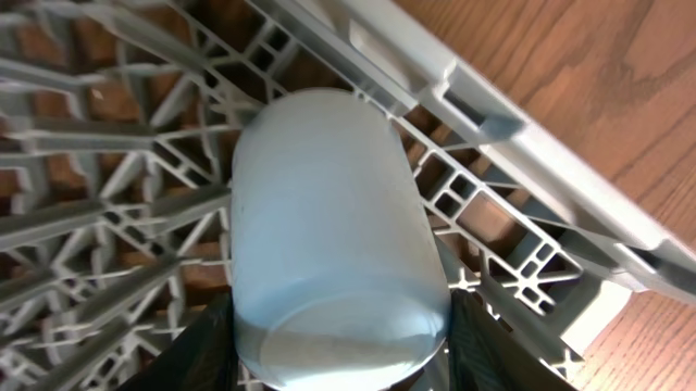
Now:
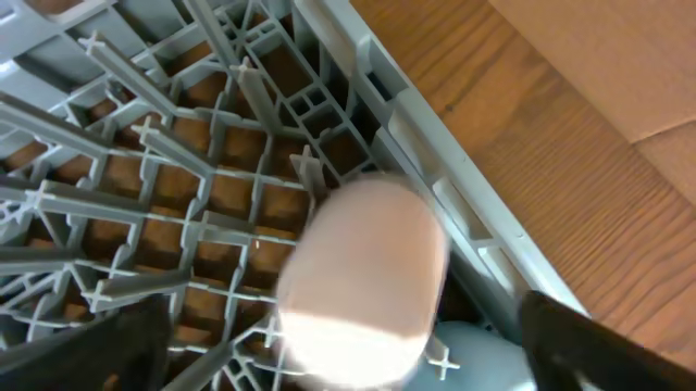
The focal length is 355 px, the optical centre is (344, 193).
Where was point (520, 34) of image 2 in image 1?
out of view
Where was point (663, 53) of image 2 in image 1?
out of view
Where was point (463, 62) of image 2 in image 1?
out of view
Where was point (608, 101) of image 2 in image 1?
out of view
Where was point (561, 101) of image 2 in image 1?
out of view
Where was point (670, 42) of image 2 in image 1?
out of view
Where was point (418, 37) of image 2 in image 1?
out of view
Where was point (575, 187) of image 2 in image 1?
out of view
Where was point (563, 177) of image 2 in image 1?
out of view
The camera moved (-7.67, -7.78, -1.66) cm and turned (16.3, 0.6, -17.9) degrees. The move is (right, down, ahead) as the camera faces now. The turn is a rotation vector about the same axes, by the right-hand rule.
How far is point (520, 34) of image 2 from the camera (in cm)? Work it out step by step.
Match in image 1: out of view, so can't triangulate
Depth ≈ 27.4 cm
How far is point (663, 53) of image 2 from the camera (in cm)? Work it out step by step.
Match in image 1: out of view, so can't triangulate
Depth ≈ 19.6 cm
